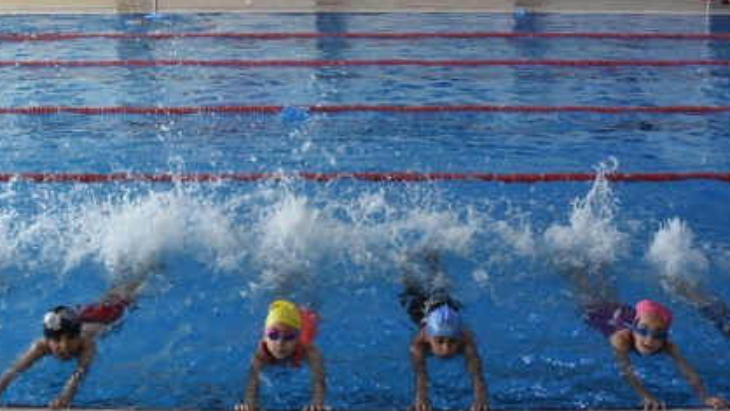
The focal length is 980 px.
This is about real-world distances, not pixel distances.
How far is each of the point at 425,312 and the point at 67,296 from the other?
1.70m

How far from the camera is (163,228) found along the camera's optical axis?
5.12 meters

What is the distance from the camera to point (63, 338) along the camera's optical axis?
370cm

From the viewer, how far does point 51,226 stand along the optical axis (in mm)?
5348

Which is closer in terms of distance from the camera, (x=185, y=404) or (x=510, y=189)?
(x=185, y=404)

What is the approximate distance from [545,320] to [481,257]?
2.33 ft

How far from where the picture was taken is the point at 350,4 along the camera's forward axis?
15077 mm

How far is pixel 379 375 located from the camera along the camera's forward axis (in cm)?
393

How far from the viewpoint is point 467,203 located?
19.1 ft

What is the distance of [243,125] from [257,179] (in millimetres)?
1691

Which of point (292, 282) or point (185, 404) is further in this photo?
point (292, 282)

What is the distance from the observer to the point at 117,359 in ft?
13.2

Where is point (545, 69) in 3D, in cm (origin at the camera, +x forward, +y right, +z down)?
(1017, 188, -141)

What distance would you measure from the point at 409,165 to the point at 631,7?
949cm

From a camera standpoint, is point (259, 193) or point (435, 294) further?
point (259, 193)

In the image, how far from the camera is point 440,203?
19.0 ft

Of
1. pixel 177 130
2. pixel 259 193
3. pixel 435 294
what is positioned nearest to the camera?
pixel 435 294

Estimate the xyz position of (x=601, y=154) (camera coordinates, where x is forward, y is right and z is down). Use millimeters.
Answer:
(6929, 1666, -358)

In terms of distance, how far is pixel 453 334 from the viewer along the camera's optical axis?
3.71 m

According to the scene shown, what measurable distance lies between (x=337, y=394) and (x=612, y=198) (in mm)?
2814

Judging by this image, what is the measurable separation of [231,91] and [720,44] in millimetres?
6165

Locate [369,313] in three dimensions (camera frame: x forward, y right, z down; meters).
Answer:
(4.47, 0.02, 0.49)

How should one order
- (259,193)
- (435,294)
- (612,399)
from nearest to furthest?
(612,399) → (435,294) → (259,193)
